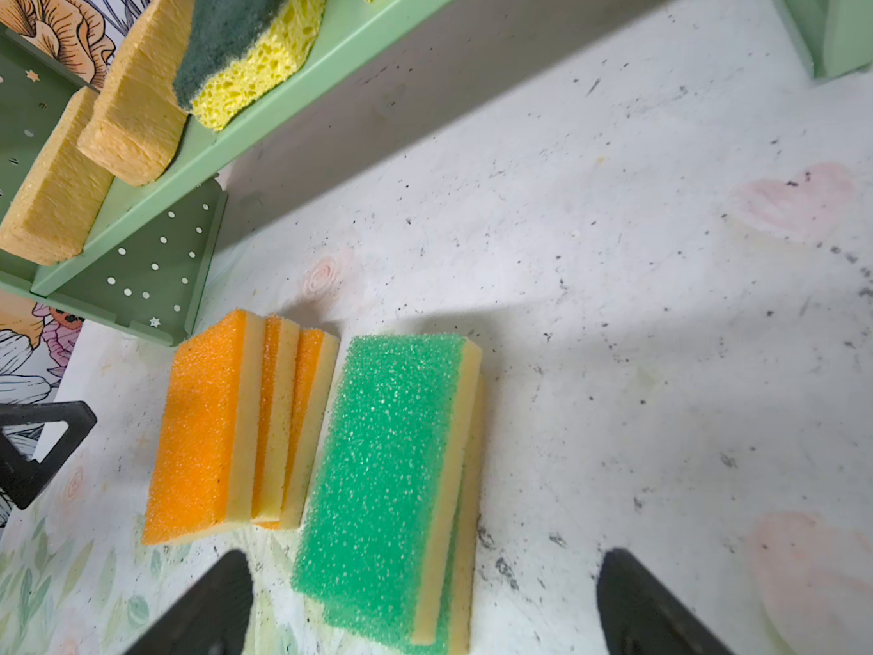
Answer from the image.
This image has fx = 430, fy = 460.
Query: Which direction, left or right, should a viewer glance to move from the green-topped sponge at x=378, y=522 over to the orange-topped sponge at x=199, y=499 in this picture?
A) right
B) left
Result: B) left
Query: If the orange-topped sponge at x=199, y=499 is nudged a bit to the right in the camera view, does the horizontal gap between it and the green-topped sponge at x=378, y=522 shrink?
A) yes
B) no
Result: A) yes
